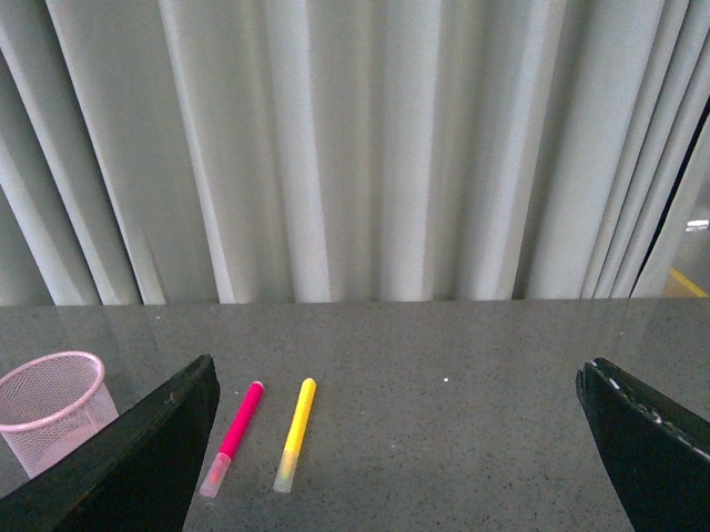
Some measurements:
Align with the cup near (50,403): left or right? left
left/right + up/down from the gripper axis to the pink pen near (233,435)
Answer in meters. left 0.128 m, down 0.286 m
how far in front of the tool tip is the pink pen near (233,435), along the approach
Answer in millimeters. around 217 mm
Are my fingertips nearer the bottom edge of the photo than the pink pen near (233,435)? no
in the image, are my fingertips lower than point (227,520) no
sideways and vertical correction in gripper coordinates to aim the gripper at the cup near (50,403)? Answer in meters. left 0.292 m, down 0.241 m
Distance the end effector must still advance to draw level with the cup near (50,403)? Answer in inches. around 8.4 in
